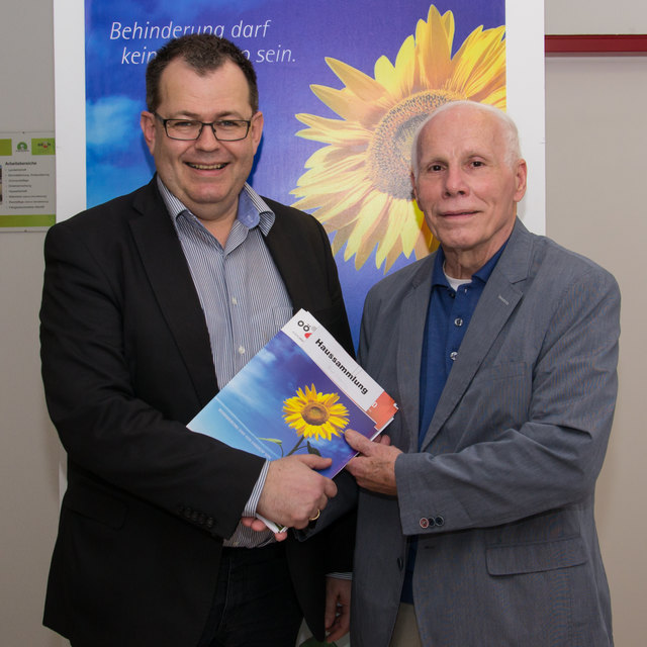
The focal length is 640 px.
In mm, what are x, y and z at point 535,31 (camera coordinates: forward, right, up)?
(2355, 781, 1075)

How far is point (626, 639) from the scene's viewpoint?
3574mm

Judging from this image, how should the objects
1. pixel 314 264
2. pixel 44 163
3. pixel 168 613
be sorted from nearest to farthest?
pixel 168 613, pixel 314 264, pixel 44 163

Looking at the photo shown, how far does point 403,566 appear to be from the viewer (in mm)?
1776

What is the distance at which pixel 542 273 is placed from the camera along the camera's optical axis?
1.74 metres

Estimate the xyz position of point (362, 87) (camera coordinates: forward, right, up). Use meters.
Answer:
(2.40, 0.15, 0.89)

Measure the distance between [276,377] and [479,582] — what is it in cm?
75

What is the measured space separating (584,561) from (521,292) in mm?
710

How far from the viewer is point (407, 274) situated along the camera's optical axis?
7.07 feet

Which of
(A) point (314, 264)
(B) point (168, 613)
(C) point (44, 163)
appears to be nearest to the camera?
(B) point (168, 613)

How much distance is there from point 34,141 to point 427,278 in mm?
2395

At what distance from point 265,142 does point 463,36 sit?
0.83 meters

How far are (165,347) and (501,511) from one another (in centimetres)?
99

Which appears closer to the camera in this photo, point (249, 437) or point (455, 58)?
point (249, 437)

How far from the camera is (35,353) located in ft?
11.2

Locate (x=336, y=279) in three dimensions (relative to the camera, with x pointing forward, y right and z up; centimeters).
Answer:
(229, 5, 16)

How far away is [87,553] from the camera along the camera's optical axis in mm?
1808

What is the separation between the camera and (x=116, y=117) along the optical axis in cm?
236

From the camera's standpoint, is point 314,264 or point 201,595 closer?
point 201,595

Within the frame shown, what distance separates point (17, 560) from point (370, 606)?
8.09 ft

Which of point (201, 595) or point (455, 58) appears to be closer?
point (201, 595)

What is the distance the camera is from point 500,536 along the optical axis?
1.65 meters

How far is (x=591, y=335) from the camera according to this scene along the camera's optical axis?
5.33ft
